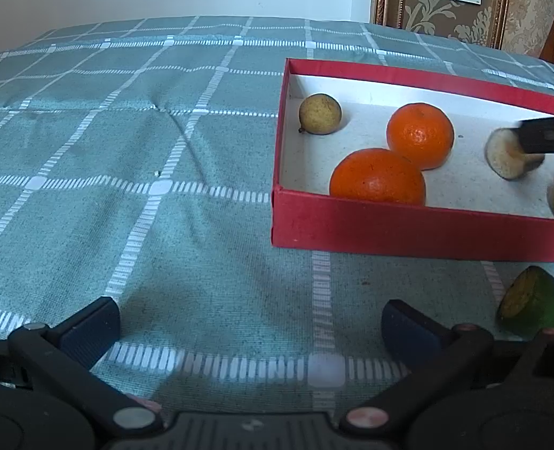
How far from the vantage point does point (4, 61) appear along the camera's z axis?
43.9cm

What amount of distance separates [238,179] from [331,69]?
0.14 m

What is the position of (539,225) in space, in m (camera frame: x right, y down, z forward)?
(0.128, 0.002, 0.163)

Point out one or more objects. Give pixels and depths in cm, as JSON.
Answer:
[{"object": "small tan round fruit", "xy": [319, 113], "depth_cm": 25.7}, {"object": "teal checked cover", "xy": [101, 167], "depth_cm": 23.3}, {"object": "red box", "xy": [422, 227], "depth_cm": 17.1}, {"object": "green cut half fruit", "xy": [539, 310], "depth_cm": 13.8}]

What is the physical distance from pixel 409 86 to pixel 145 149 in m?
0.22

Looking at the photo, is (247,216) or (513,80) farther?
(513,80)

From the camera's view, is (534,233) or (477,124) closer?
(534,233)

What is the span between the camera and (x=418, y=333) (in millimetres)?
112

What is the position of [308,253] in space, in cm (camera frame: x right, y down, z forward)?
(1.5, 1.4, 18.7)

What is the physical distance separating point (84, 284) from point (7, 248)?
0.06m

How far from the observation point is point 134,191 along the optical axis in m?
0.22

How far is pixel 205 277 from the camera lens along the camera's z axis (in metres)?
0.17

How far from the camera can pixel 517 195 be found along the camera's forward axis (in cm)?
23.2

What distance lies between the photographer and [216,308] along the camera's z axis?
15.9 cm

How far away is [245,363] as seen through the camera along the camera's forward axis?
0.459 ft

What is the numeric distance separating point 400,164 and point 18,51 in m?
0.58

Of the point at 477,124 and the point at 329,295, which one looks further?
the point at 477,124

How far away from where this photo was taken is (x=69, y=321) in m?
0.10
